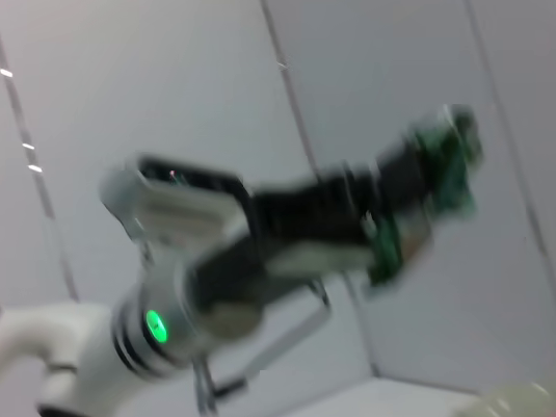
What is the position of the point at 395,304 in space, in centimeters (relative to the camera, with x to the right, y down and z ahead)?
(16.5, 13.5, 88.7)

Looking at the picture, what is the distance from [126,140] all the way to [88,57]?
127mm

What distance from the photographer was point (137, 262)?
876 millimetres

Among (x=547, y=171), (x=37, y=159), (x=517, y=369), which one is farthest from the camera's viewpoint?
(x=37, y=159)

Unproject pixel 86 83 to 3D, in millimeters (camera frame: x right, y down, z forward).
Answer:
(-268, -175, 887)

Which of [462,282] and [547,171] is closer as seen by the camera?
[547,171]

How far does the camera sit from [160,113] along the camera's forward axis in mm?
920

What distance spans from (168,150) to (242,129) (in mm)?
121

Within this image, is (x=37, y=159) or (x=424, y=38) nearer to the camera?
(x=424, y=38)

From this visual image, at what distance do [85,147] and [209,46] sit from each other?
246mm

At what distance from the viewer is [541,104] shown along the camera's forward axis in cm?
58.9

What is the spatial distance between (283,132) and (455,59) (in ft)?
1.201

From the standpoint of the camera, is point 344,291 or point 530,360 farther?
point 344,291

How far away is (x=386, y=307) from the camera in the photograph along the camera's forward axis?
2.979 feet

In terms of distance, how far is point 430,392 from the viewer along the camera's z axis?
834 millimetres

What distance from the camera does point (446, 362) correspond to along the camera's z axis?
81.3cm

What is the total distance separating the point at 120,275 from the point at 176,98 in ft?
0.893

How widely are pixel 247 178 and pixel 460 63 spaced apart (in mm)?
387

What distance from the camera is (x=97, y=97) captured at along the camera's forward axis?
89.0 centimetres

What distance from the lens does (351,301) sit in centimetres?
98.4

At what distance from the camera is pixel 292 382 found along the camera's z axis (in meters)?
0.929

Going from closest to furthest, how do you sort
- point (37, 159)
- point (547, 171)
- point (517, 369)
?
point (547, 171) < point (517, 369) < point (37, 159)

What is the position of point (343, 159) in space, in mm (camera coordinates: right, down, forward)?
(95, -71, 915)
